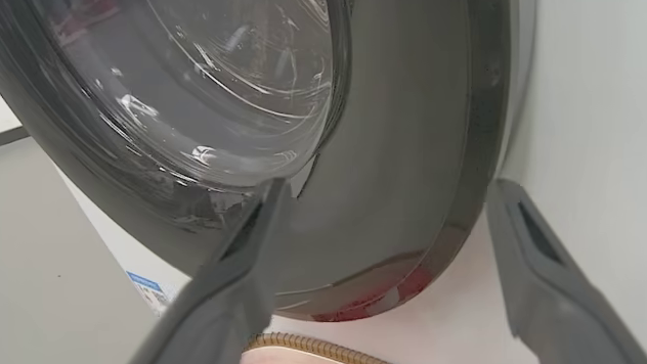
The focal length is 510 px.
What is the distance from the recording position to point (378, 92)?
220 mm

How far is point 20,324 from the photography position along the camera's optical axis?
874 mm

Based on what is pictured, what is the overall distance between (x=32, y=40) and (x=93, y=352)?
0.51 meters

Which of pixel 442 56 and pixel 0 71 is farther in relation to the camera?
pixel 0 71

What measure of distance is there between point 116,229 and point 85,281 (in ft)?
1.22

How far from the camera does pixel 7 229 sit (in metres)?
1.13

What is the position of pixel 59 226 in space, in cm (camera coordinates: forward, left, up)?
(107.8, 52.4, -8.5)

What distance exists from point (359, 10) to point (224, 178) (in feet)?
0.76

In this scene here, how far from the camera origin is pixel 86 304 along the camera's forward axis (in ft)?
2.85

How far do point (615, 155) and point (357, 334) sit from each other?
0.28 m

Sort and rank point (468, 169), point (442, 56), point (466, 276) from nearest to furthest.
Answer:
1. point (442, 56)
2. point (468, 169)
3. point (466, 276)

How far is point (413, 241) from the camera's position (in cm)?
26.9

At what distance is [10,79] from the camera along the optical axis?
429 millimetres

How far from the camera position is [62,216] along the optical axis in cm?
110.3

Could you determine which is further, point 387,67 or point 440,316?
point 440,316

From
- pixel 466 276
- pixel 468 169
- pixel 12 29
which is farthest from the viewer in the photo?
pixel 12 29

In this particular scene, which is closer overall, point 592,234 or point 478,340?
point 592,234

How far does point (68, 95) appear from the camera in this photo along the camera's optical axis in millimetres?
433

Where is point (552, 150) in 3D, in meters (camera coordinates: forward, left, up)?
(0.228, -0.107, 0.014)

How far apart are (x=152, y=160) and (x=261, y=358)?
0.689ft

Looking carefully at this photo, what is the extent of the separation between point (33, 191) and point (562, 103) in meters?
1.28

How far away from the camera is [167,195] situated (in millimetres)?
427

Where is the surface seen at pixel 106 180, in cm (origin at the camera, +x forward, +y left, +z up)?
(45.5, 18.5, 0.3)
